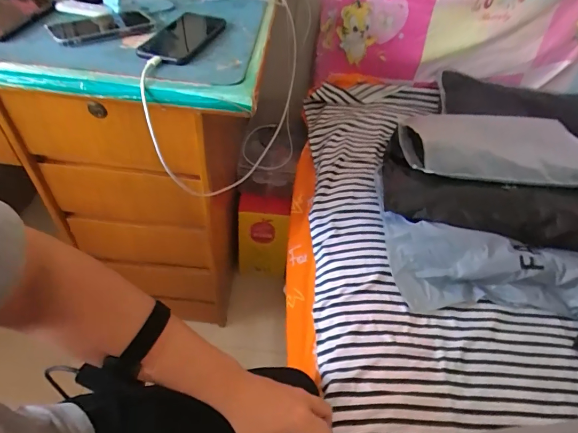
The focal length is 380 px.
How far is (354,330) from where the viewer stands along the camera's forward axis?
0.634m

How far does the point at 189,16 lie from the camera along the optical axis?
2.207 ft

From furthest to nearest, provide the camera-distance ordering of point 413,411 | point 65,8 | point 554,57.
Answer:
point 554,57
point 65,8
point 413,411

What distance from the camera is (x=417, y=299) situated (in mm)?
677

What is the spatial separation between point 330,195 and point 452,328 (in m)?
0.352

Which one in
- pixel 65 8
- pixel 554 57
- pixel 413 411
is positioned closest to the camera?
pixel 413 411

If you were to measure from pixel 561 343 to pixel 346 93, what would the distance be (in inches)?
29.32

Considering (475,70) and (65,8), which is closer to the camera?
(65,8)

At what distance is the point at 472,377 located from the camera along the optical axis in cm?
60.3

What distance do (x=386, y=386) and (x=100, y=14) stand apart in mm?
768

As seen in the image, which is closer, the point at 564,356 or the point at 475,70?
the point at 564,356

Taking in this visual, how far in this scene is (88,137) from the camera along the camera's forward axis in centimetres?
62.8

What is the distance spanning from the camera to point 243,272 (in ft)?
3.609

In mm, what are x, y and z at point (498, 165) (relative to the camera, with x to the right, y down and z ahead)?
(409, -99, 742)

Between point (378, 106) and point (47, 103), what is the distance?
0.772m

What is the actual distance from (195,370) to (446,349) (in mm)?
433

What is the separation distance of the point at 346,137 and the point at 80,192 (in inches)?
23.90

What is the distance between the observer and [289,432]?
413 mm

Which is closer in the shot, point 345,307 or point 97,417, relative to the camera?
point 97,417

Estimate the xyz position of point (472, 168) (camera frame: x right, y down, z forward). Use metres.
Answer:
(0.357, -0.094, 0.740)

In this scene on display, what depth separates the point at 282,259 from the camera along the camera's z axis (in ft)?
3.536

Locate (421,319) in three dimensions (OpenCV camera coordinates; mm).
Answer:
(230, 178, 659)

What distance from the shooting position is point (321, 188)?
838 millimetres
